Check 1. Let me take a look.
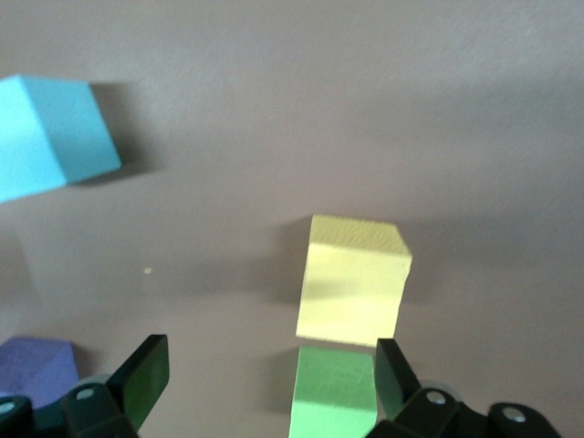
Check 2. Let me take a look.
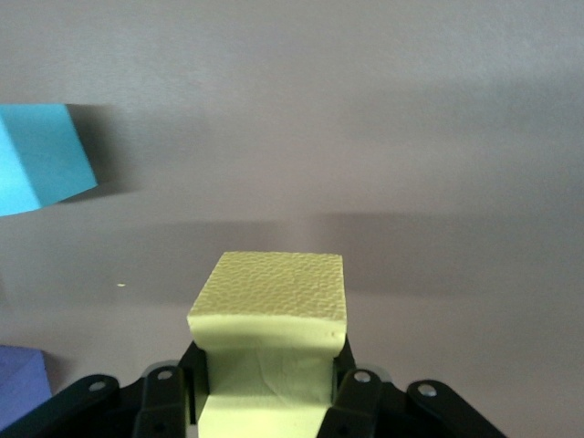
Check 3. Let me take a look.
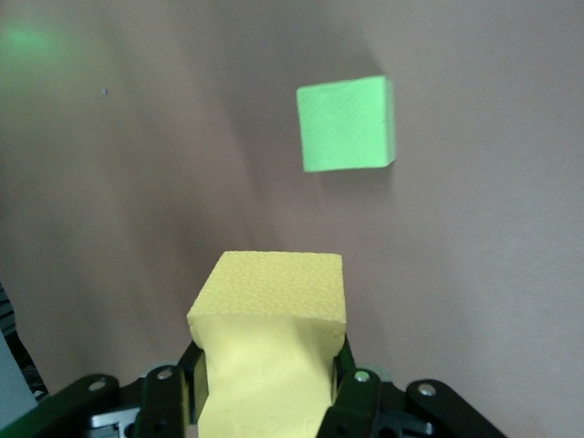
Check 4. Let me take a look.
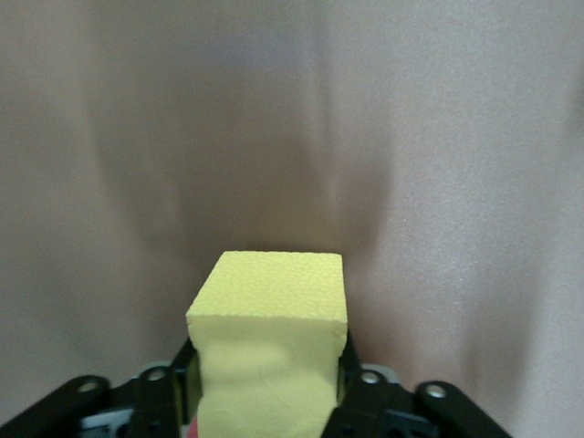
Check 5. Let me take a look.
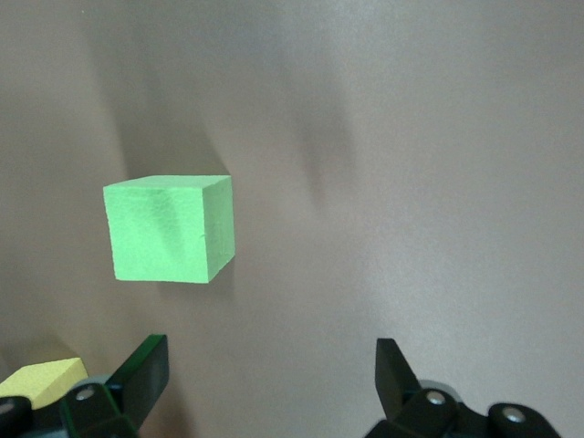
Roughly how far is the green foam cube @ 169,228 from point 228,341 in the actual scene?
Approx. 12.7 cm.
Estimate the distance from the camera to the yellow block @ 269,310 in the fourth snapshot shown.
Approx. 12.9 cm.
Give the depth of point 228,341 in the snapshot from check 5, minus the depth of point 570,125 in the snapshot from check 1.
6.6 cm.
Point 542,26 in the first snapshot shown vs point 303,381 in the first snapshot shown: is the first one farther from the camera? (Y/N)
N.
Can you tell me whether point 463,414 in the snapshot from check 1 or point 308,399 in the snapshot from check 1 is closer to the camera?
Point 463,414 in the snapshot from check 1.
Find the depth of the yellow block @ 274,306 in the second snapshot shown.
Approx. 13.2 cm.
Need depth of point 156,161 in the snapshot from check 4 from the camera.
Approx. 18.0 cm.
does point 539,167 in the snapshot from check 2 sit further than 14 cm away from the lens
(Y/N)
Y.
